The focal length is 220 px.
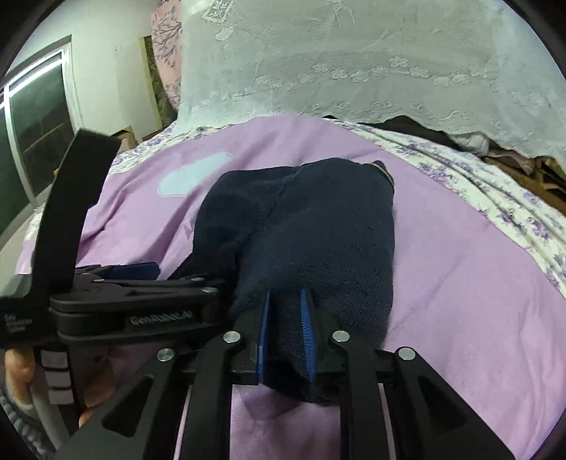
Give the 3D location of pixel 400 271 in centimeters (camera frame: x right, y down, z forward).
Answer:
(10.4, 2.8, 17.5)

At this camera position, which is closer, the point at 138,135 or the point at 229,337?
the point at 229,337

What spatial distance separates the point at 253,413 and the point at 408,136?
0.58 metres

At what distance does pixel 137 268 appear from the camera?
16.0 centimetres

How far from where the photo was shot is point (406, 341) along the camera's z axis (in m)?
0.12

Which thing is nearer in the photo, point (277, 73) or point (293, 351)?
point (293, 351)

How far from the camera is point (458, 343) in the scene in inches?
4.34

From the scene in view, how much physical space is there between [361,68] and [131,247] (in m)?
0.67

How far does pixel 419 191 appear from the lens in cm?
27.6

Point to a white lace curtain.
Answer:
[354, 71]

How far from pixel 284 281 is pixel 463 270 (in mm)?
184

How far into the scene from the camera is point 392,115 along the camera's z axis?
47.9cm

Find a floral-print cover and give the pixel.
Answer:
(495, 184)

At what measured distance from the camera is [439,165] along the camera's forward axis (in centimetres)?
31.8

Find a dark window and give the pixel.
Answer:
[32,134]

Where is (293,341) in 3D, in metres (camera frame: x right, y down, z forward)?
(0.004, 0.047, 0.094)

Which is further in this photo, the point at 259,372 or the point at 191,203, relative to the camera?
the point at 191,203

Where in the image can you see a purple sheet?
(478, 283)

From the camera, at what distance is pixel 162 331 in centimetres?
7.7

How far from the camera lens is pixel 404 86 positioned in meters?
0.40

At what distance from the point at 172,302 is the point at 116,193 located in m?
0.44
